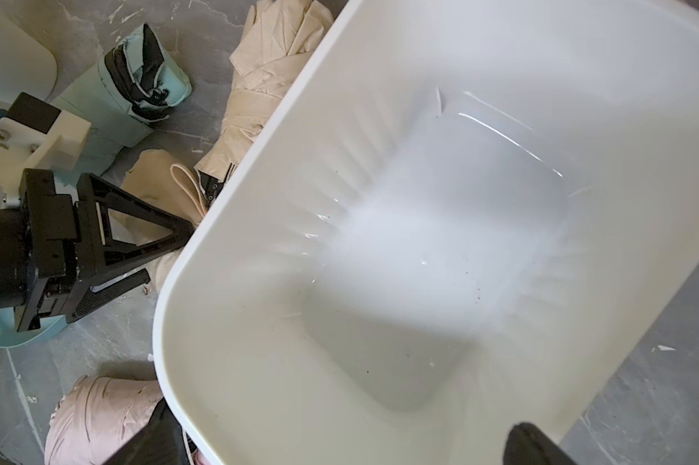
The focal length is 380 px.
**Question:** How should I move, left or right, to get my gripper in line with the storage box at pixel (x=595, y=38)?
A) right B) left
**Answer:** A) right

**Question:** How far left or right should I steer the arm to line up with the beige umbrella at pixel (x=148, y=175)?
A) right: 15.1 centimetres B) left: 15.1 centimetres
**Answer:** B) left: 15.1 centimetres

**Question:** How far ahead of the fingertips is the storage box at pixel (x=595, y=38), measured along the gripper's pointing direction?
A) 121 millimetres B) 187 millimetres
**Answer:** A) 121 millimetres

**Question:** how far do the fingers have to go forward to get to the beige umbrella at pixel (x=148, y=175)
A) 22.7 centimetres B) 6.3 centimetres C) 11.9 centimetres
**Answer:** A) 22.7 centimetres

